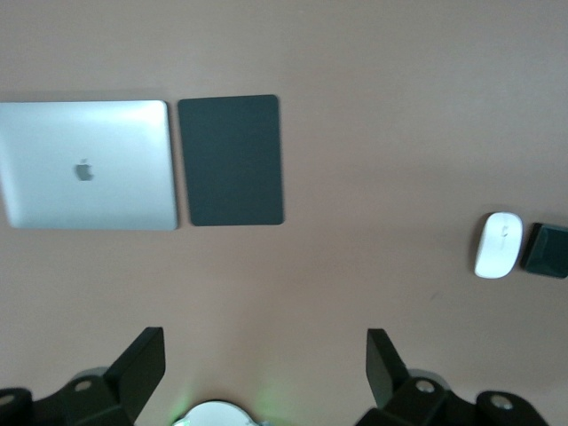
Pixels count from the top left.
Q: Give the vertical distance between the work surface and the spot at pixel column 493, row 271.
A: around 19mm
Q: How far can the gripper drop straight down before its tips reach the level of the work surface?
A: around 417mm
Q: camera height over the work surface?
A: around 559mm
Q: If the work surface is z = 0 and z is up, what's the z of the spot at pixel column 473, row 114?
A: around 0mm
